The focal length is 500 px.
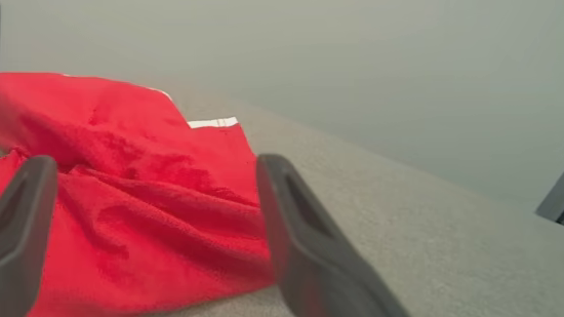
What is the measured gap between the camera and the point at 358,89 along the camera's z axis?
73.3cm

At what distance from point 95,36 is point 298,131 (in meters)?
0.446

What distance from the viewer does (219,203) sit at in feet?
0.901

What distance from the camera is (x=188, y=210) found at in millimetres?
270

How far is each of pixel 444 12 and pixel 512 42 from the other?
0.085 meters

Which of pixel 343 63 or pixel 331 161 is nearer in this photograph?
pixel 331 161

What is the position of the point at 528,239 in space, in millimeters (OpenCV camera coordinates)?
(185, 62, 441)

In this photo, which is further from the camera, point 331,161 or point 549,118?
point 549,118

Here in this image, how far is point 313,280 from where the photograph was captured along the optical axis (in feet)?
0.263

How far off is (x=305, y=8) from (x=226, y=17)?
4.35 inches

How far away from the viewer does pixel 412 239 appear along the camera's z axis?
0.380 m

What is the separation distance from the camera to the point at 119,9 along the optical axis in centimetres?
73.8

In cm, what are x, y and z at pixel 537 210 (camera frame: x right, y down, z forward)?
(33.7, 6.9, 77.6)

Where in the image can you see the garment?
(131,205)

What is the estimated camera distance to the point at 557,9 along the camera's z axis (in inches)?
25.51

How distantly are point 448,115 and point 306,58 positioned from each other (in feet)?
0.652

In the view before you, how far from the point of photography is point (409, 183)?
0.470m
